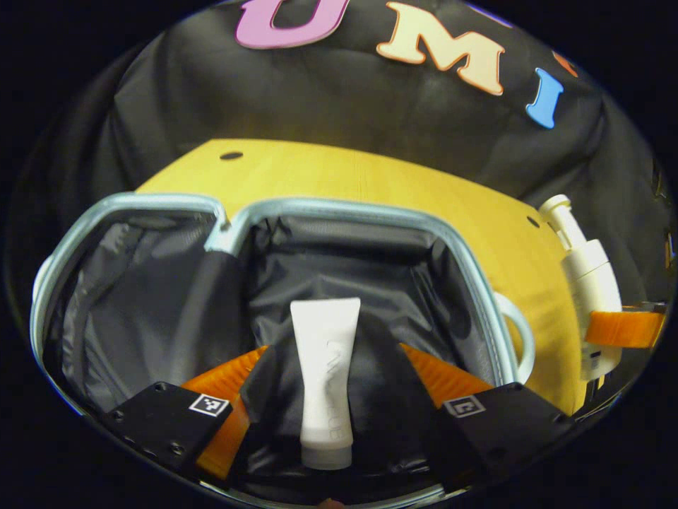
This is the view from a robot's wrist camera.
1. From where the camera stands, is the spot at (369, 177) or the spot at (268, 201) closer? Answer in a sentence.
The nearer to the camera, of the spot at (369, 177) and the spot at (268, 201), is the spot at (268, 201).
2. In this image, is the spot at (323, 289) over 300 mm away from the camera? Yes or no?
No
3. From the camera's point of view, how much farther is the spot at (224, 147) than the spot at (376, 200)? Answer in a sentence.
Relative to the spot at (376, 200), the spot at (224, 147) is further back by 90 mm.
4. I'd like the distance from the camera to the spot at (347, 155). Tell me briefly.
The camera depth at the spot at (347, 155) is 501 mm.
